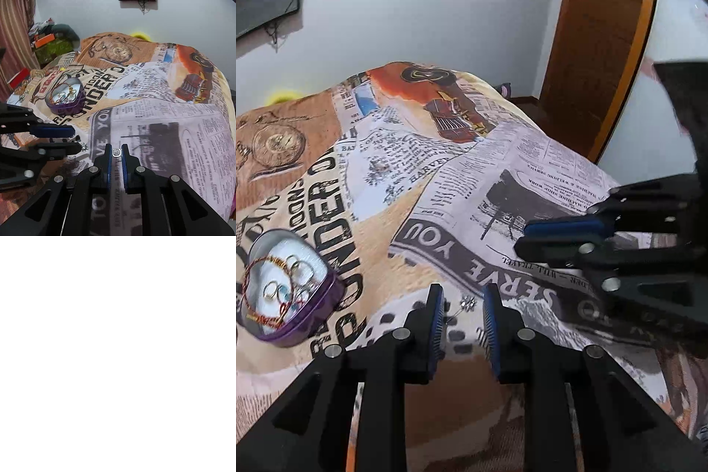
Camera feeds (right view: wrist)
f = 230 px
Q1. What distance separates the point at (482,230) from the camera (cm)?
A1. about 18.2 cm

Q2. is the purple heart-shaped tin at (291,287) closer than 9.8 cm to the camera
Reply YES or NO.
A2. NO

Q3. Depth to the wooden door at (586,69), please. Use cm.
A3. about 128.9 cm

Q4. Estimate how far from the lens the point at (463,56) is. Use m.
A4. about 1.212 m

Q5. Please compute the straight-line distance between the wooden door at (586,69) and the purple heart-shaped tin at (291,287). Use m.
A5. about 2.097 m

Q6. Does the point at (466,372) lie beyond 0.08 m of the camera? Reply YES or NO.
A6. YES

